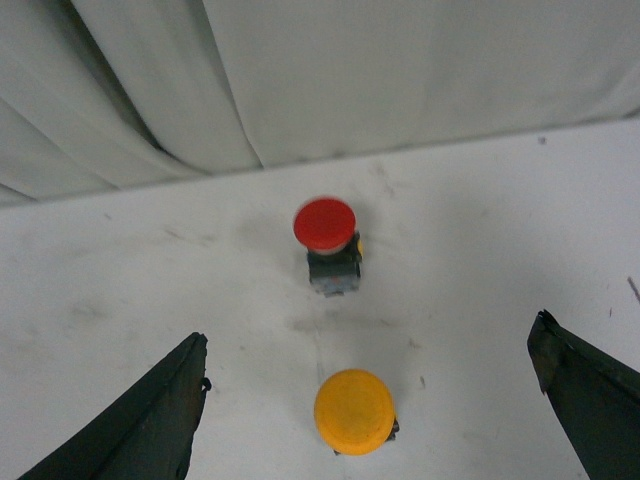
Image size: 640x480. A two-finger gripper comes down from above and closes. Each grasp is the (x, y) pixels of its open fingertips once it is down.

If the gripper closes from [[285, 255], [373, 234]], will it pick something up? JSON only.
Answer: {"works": true}

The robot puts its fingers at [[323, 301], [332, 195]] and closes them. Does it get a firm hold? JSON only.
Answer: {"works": true}

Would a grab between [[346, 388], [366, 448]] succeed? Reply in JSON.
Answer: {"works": false, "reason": "too_narrow"}

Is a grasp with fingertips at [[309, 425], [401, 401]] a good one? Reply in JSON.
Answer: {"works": true}

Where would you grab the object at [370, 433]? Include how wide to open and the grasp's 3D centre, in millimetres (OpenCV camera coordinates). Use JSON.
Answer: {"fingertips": [[305, 444], [406, 390]], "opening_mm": 60, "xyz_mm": [19, 91, 210]}

